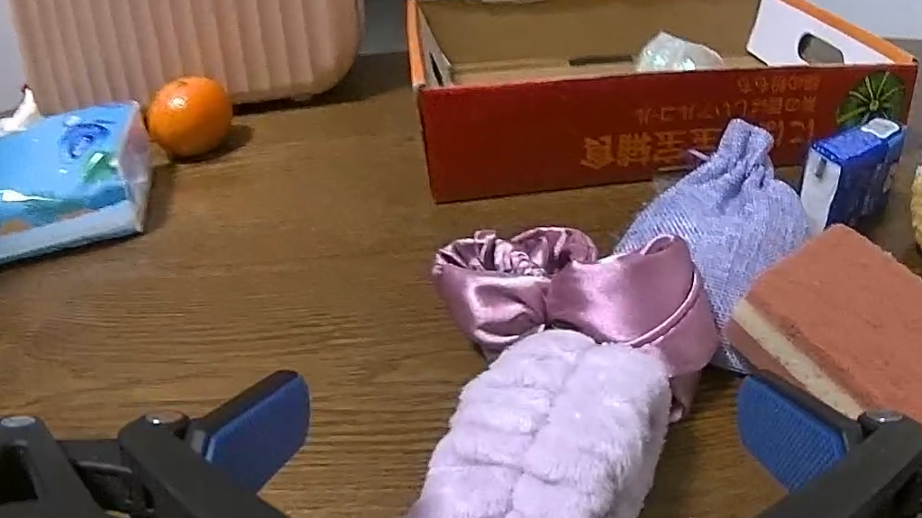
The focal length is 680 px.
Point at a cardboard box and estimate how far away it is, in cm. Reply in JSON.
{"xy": [531, 97], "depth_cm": 35.3}
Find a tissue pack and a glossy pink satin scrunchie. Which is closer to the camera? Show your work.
Tissue pack: at (60, 183), depth ≈ 32.3 cm
Glossy pink satin scrunchie: at (516, 268), depth ≈ 26.1 cm
Compare the depths: 26.1 < 32.3
Closer to the camera: glossy pink satin scrunchie
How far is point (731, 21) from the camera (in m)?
0.587
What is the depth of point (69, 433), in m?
0.226
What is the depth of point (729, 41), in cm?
59.7
